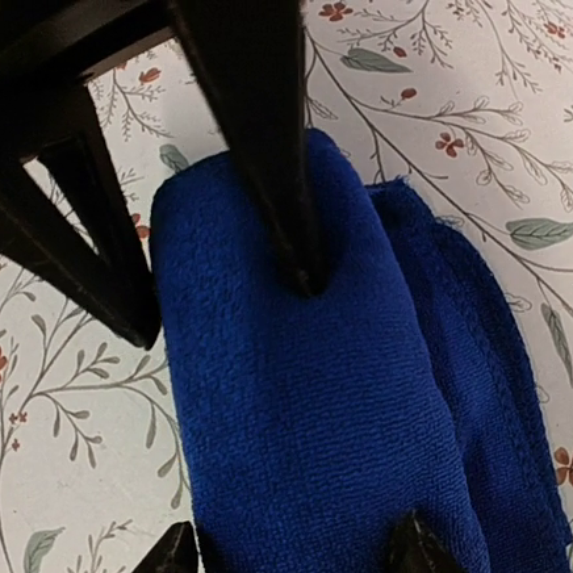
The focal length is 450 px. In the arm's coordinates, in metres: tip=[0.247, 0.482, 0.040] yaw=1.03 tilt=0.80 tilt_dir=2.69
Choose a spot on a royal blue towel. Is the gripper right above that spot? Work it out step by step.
Royal blue towel: at (479, 358)
Spot straight below the gripper: (295, 541)
Error right in the image ≈ 0.055 m
Error up in the image ≈ 0.047 m
Image right, in the arm's axes = (cos(yaw), sin(yaw)) = (cos(1.03), sin(1.03)) = (0.515, 0.857)
Image up, in the arm's axes = (-sin(yaw), cos(yaw)) = (-0.857, 0.515)
Move = error right · image right + error up · image up = 0.055 · (0.515, 0.857) + 0.047 · (-0.857, 0.515) = (-0.012, 0.071) m
Target = tip + move = (0.247, 0.482) + (-0.012, 0.071) = (0.235, 0.553) m
Length of the move = √((-0.012)² + 0.071²) = 0.072 m
Lined up (within 0.02 m)? 0.072 ≥ 0.02, so no
